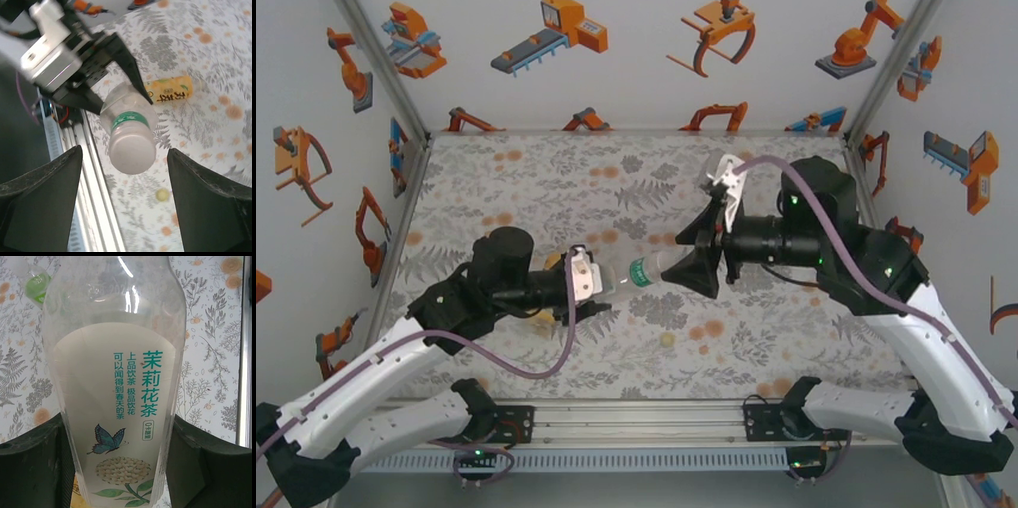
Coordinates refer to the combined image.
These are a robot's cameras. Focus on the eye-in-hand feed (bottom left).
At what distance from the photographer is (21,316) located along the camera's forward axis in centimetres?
54.7

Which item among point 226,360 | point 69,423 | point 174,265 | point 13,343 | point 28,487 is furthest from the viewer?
point 13,343

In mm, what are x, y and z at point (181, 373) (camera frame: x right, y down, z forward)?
(104, -16, 390)

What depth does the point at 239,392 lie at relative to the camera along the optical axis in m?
0.355

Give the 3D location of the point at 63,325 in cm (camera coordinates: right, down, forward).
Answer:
(-2.4, -2.2, 7.8)

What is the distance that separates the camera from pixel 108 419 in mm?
95

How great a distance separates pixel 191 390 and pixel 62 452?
0.317 m

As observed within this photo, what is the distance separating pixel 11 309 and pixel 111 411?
0.612 m

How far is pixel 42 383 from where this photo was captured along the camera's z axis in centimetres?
46.9

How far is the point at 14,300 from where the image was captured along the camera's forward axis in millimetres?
573

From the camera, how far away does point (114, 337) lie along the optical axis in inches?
3.01

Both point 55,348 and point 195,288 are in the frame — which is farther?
point 195,288

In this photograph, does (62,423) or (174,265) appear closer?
(62,423)

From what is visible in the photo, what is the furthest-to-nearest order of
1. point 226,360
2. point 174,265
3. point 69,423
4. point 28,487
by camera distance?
point 174,265, point 226,360, point 69,423, point 28,487

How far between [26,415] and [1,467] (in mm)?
452

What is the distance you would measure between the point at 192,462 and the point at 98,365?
0.172ft

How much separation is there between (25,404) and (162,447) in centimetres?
43.8

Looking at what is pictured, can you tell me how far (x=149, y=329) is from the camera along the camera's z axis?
0.249 ft

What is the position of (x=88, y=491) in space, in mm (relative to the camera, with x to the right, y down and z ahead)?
(-24, 68, 125)

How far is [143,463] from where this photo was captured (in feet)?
0.358

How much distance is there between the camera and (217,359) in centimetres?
38.0

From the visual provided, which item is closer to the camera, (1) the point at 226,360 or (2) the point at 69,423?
(2) the point at 69,423

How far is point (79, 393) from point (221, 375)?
339 millimetres
